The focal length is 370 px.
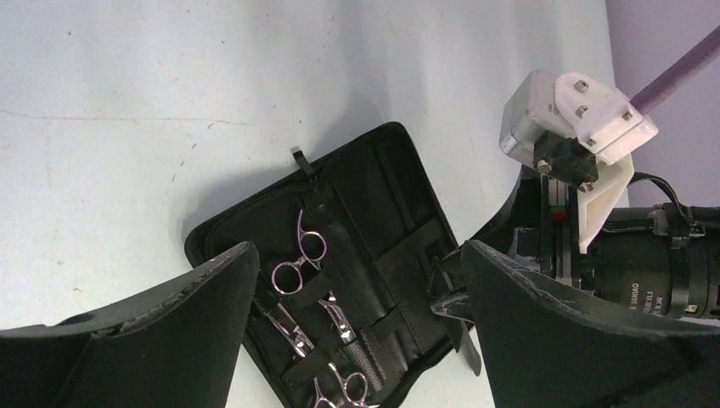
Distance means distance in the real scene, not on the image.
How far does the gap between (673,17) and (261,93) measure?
77.0 cm

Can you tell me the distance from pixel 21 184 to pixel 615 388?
10.88 inches

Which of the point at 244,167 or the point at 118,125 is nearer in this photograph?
the point at 118,125

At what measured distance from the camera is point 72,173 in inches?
8.50

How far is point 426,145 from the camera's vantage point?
388 mm

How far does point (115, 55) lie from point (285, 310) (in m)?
0.207

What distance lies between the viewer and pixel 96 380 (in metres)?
0.060

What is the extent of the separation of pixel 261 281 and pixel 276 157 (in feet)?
0.318

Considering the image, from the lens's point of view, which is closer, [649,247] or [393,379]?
[649,247]

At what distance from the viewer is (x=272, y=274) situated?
10.45 inches

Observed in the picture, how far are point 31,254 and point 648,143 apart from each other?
876 mm

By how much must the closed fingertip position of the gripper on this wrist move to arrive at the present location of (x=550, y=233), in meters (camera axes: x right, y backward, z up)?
(0.095, -0.031, 0.005)

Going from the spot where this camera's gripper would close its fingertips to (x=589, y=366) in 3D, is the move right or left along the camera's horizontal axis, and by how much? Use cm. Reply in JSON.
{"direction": "right", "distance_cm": 4.3}

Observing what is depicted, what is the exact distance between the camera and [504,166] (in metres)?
0.467

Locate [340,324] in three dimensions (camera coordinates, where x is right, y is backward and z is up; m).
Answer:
(-0.018, -0.296, -0.097)

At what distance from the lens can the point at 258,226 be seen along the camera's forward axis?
0.882 feet

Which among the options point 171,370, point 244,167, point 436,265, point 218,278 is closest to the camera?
point 171,370

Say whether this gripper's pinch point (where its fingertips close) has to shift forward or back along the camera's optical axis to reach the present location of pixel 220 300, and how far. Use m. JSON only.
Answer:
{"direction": "back", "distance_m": 0.039}

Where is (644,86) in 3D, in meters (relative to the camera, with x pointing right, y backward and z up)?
(0.533, -0.685, 0.224)

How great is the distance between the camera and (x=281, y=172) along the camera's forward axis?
29.3cm

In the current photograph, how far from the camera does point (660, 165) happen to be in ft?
2.184

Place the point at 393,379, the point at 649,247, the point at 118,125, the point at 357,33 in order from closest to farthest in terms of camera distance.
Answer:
the point at 649,247 → the point at 118,125 → the point at 393,379 → the point at 357,33

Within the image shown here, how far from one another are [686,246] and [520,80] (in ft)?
1.284

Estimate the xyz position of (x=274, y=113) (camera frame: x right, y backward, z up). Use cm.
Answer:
(-7.1, -29.4, 7.3)

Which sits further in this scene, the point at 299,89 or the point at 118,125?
the point at 299,89

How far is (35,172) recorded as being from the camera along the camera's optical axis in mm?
206

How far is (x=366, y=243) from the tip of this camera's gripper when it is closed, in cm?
17.0
